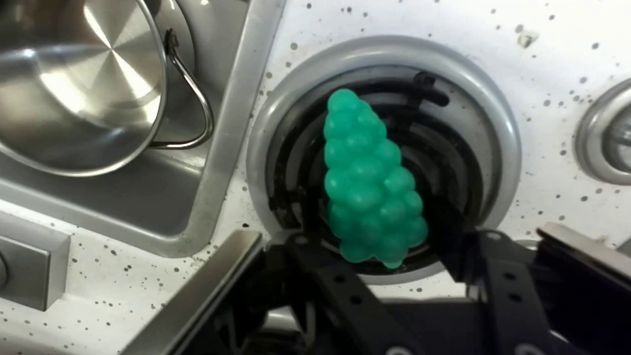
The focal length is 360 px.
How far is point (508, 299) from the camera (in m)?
0.087
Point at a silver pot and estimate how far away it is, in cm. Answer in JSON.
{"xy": [106, 93], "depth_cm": 21.5}
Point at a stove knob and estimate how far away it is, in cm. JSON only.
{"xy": [616, 136], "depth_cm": 16.1}
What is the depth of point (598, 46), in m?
0.154
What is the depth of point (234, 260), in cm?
11.1
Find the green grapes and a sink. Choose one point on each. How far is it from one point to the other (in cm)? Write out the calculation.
Green grapes: pixel (362, 167), depth ≈ 14.2 cm
Sink: pixel (219, 169), depth ≈ 19.5 cm
Offset across the image ≈ 7.0 cm
Depth offset = 19.5 − 14.2 = 5.3 cm
Total distance = √(offset across the image² + depth offset²) = √(7.0² + 5.3²) = 8.8 cm
